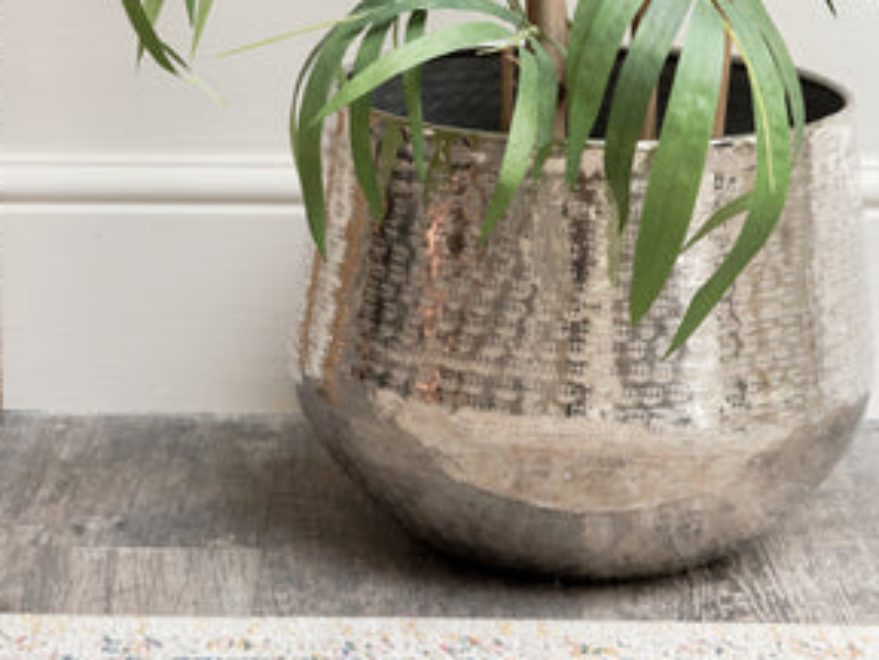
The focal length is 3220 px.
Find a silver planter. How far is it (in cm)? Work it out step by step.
Pixel: (566, 362)
Endpoints: (303, 343), (871, 362)
Apparent size = √((871 − 303)² + (362 − 343)²) = 568 px
Actual size ≈ 31.8 cm
Distance from the camera = focal length × actual size / apparent size = 3220 × 31.8 / 568 = 180.3 cm
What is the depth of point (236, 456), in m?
2.06
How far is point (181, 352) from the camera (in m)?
2.13
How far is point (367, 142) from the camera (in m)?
1.75
